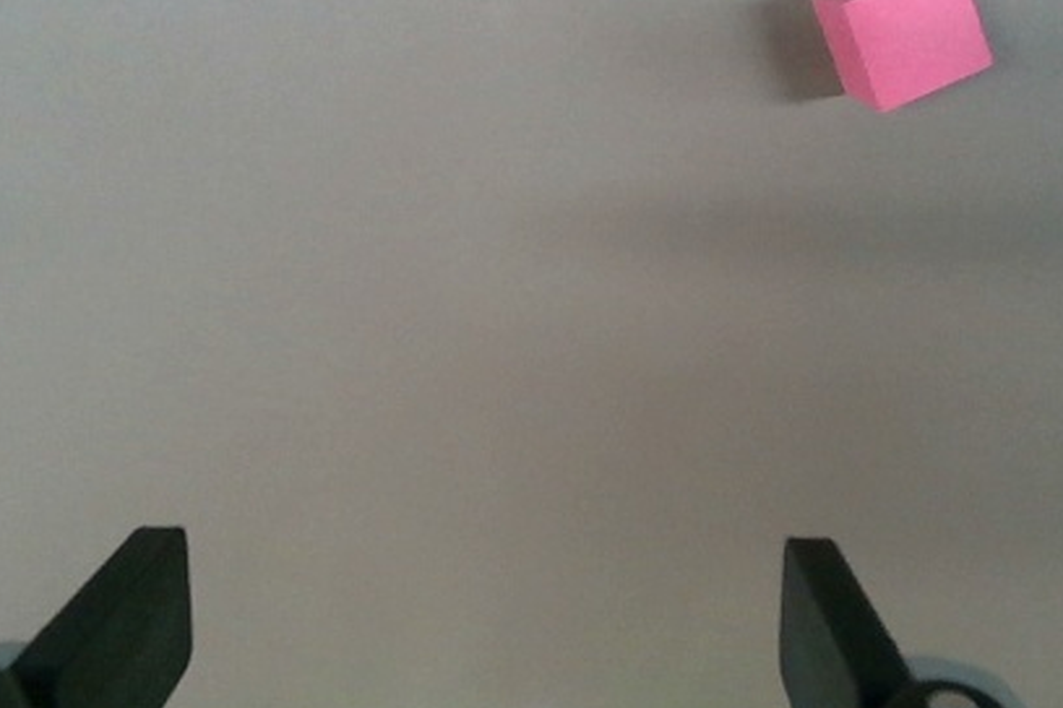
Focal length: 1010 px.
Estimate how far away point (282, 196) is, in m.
0.57
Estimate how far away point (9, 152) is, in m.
0.57
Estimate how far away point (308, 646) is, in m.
0.66
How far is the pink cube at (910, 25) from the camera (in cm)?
48.8
